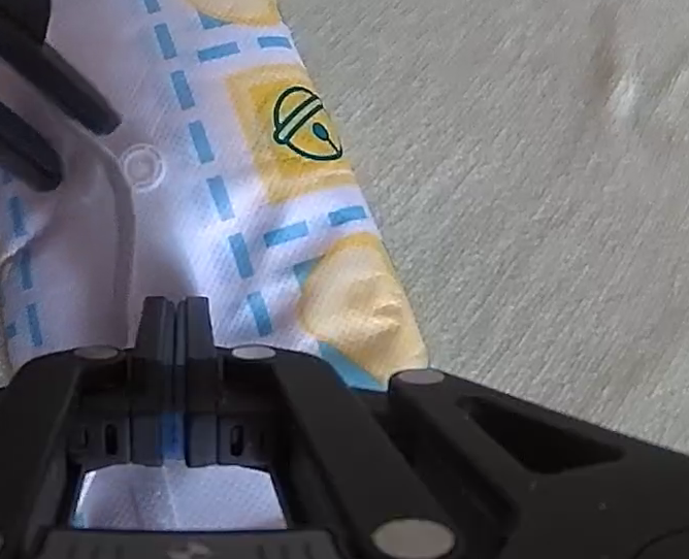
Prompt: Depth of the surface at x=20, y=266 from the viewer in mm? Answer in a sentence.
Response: It's about 167mm away.

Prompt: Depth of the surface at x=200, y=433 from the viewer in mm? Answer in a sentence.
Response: It's about 101mm away.

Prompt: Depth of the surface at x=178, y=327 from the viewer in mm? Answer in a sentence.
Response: It's about 119mm away.

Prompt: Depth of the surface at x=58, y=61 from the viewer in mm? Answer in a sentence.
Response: It's about 150mm away.

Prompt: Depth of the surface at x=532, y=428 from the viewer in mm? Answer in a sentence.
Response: It's about 84mm away.

